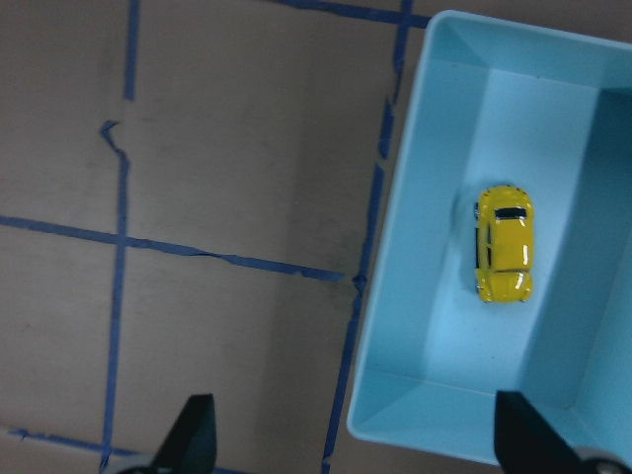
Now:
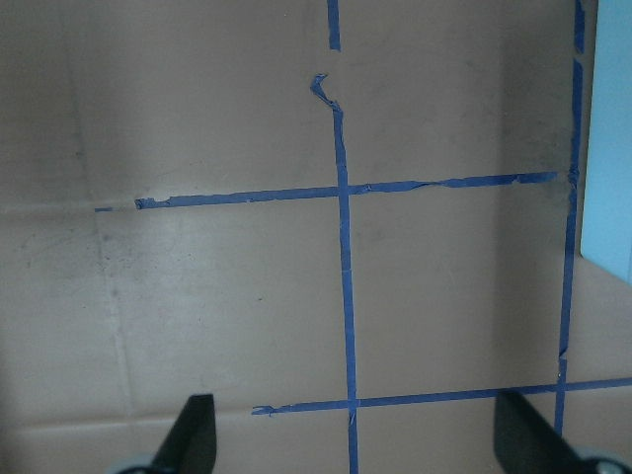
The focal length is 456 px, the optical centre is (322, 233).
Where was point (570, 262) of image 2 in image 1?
[346, 367]
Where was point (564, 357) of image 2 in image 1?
[327, 462]
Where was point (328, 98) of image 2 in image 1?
[116, 146]
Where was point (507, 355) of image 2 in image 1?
[268, 443]
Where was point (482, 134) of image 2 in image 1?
[269, 218]
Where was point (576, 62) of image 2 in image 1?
[377, 167]
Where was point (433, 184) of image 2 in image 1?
[212, 255]
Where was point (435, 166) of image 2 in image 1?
[217, 238]
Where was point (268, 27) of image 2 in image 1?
[65, 63]
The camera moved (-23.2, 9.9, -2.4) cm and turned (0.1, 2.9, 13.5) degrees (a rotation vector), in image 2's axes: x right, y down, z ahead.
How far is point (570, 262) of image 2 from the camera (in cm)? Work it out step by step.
Match in image 1: (346, 367)
Lens distortion: small
With the camera's turn undone = (346, 367) rotated by (-0.1, -2.9, -13.5) degrees = (354, 361)
Shift in x = 354 - 570 = -216 px
Pixels from centre = 354 - 322 = 32 px
Depth = (focal length * move right - pixels from centre * move ahead) / shift = (456 * (-23.2) - 32 * (-2.4)) / (-216) = (-10579.2 - (-76.8)) / (-216) = -10502.4 / (-216) = 48.6 cm
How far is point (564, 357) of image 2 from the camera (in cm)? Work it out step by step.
Match in image 1: (327, 462)
Lens distortion: small
With the camera's turn undone = (327, 462) rotated by (-0.1, -2.9, -13.5) degrees = (357, 458)
Shift in x = 357 - 564 = -207 px
Pixels from centre = 357 - 322 = 35 px
Depth = (focal length * move right - pixels from centre * move ahead) / shift = (456 * (-23.2) - 35 * (-2.4)) / (-207) = (-10579.2 - (-84)) / (-207) = -10495.2 / (-207) = 50.7 cm
